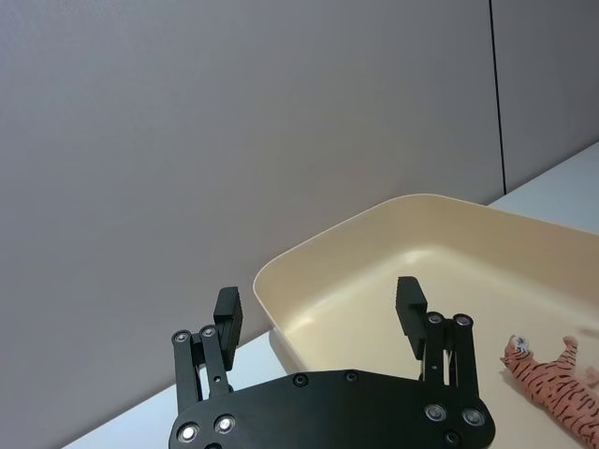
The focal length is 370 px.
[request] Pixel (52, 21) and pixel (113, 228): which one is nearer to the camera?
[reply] pixel (52, 21)
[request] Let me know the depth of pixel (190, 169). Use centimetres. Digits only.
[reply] 34.3
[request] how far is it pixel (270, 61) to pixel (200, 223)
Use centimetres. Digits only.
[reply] 16.9
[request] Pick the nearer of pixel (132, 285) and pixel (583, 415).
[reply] pixel (583, 415)
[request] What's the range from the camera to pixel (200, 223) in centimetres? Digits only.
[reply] 36.0
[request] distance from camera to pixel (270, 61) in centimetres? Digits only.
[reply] 35.0
